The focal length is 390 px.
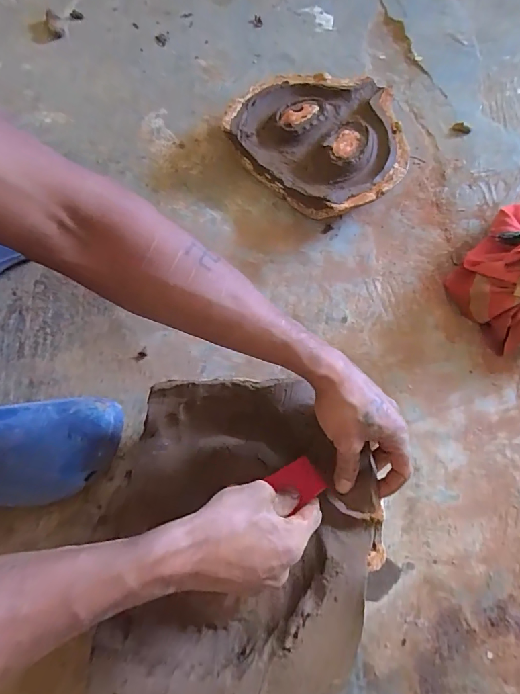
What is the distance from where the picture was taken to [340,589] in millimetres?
405

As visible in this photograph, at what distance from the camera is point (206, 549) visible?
0.329 meters

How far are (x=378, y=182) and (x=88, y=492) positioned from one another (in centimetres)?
53.5

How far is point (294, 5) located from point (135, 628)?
96.3cm

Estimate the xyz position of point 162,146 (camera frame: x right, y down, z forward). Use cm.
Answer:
(-15.8, -33.2, 60.7)

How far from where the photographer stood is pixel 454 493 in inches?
18.67

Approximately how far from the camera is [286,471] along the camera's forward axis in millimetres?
432

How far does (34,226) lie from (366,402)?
11.47 inches

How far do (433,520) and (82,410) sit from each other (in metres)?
0.424

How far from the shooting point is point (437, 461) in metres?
0.483

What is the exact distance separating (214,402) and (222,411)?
0.014m

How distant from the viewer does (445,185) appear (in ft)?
1.857

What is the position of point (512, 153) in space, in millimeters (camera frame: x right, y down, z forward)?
(422, -322, 557)

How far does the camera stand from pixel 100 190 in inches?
10.62

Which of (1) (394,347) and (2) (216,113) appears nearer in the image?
(1) (394,347)

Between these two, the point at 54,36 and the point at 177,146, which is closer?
the point at 177,146

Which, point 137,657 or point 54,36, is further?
point 54,36

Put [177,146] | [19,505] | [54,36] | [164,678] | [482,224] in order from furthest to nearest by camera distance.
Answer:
1. [54,36]
2. [177,146]
3. [482,224]
4. [19,505]
5. [164,678]

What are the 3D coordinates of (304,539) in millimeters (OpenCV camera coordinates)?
(42, 161, 362)

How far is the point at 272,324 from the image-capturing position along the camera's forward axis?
0.329 m

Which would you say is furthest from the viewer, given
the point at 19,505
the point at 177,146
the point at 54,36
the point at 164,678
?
the point at 54,36

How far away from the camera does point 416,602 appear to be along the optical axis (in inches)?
17.87

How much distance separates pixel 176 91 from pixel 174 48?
110 mm
